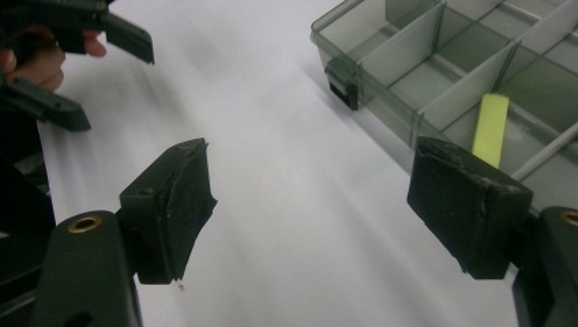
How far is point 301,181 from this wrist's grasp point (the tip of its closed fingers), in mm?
85

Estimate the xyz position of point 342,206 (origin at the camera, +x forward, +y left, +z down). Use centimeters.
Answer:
(18.2, -3.3, 2.7)

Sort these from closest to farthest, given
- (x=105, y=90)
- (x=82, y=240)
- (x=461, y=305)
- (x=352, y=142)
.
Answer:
(x=82, y=240), (x=461, y=305), (x=352, y=142), (x=105, y=90)

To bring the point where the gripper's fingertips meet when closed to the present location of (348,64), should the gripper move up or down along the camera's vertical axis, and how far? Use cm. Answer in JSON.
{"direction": "up", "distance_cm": 6.6}

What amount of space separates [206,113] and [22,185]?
0.933 feet

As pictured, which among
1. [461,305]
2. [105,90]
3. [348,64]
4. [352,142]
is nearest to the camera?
[461,305]

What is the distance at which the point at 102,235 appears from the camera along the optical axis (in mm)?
64

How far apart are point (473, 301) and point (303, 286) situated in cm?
8.6

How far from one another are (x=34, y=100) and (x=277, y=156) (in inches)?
5.81

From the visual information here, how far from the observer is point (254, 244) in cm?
18.8

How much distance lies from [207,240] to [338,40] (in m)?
0.168

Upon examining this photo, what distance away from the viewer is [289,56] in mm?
250

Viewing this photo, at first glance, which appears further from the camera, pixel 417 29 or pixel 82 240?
pixel 417 29

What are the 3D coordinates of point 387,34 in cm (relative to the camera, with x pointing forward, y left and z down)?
(22.8, -7.7, -9.9)

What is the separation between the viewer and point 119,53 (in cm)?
32.6

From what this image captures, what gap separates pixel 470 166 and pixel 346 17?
163 mm

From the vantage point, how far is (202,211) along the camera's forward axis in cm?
9.4

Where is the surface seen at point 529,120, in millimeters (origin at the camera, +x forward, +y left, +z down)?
(170, -140, -25)

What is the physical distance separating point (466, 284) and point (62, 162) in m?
0.333

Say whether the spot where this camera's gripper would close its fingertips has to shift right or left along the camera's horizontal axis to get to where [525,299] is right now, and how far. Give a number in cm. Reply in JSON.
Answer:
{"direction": "right", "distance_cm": 4.3}

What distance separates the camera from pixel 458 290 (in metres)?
0.146

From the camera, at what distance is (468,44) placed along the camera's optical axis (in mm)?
176

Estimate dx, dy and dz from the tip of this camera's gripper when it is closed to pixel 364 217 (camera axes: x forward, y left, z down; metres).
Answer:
(0.063, -0.036, 0.025)

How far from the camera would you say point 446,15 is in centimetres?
17.5

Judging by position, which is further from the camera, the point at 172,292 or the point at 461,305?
the point at 172,292

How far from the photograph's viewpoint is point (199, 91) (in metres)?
0.262
